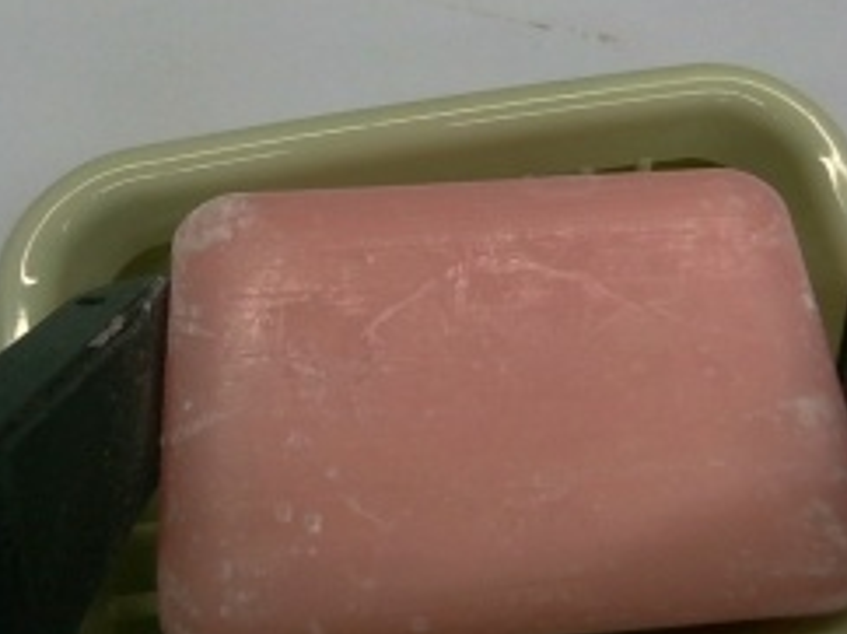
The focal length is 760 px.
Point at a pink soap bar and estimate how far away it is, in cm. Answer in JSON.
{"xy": [509, 436], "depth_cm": 7.9}
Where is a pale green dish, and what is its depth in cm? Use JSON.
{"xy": [691, 117], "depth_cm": 11.5}
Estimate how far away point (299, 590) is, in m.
0.07
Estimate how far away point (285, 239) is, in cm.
8.6
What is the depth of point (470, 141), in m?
0.11
